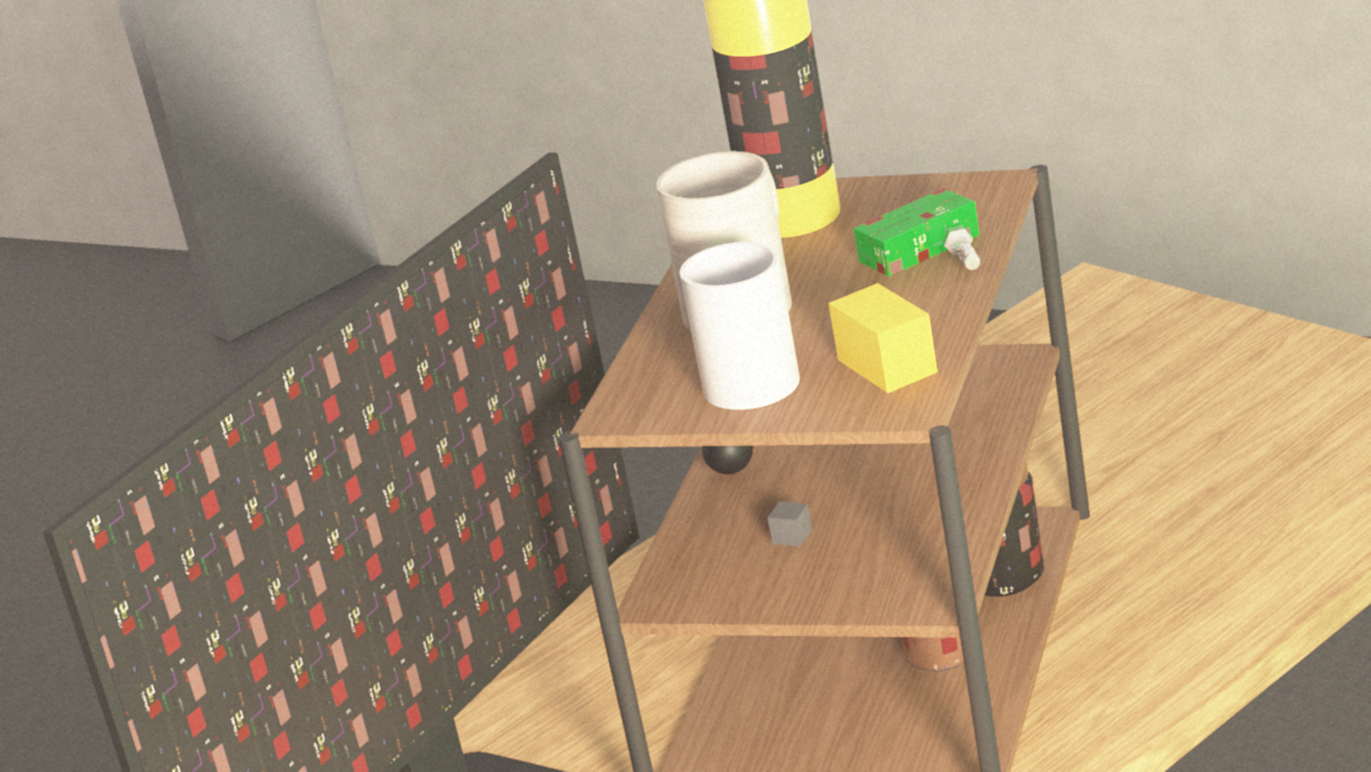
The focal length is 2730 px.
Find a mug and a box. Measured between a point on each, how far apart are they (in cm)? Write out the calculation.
Mug: pixel (740, 324), depth ≈ 182.8 cm
Box: pixel (914, 231), depth ≈ 199.6 cm
Difference across the image ≈ 14.9 cm
Depth difference = 199.6 − 182.8 = 16.8 cm
Distance = √(difference across the image² + depth difference²) = √(14.9² + 16.8²) = 22.5 cm
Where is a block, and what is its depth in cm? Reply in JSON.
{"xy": [789, 523], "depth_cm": 197.9}
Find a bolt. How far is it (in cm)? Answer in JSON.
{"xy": [962, 246], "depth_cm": 198.8}
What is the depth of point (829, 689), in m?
2.092
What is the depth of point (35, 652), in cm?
392.8
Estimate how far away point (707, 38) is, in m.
4.348
